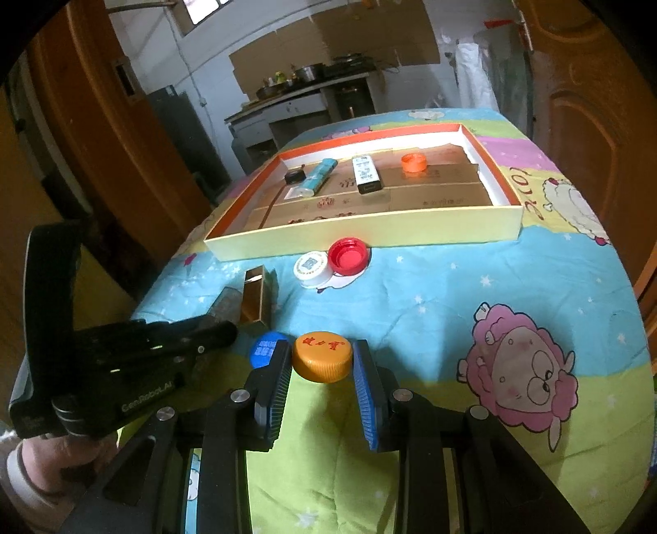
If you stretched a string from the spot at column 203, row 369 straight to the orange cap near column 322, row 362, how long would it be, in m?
0.121
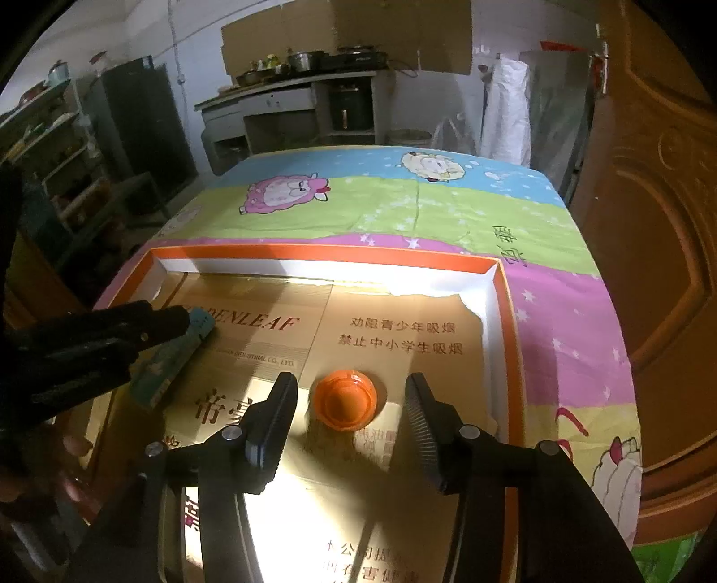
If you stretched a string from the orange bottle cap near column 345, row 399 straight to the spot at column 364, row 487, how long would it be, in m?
0.046
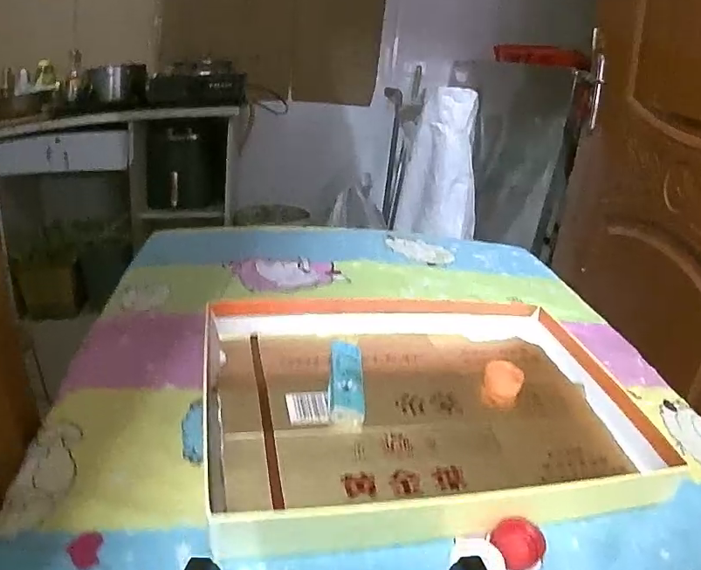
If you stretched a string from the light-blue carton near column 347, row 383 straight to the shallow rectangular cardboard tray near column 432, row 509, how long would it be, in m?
0.124
